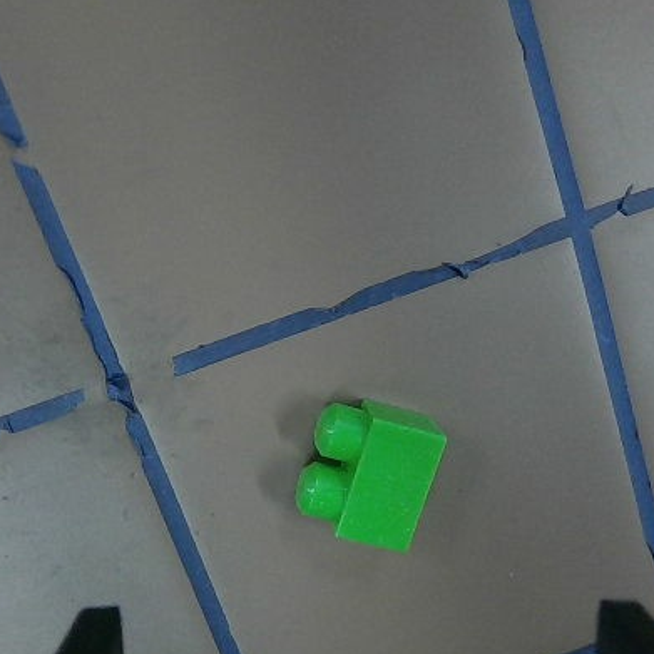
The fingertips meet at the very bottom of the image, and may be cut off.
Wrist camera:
The picture puts the green block located at <375, 472> at a depth of 37 cm.
Relative to the end effector, the green block located at <375, 472> falls on the right.
